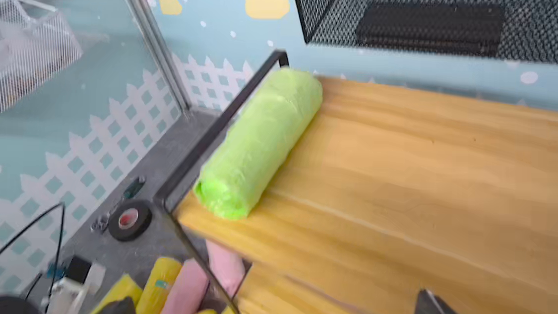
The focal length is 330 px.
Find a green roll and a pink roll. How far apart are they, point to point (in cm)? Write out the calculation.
Green roll: at (239, 170), depth ≈ 24.0 cm
Pink roll: at (189, 288), depth ≈ 56.1 cm
Gap across the image ≈ 24.3 cm
Depth gap = 56.1 - 24.0 = 32.1 cm
Straight-line distance = √(gap across the image² + depth gap²) = √(24.3² + 32.1²) = 40.3 cm
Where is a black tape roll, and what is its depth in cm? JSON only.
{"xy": [130, 219], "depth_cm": 72.0}
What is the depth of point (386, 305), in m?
0.196
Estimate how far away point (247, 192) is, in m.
0.240
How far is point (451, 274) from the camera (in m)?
0.200
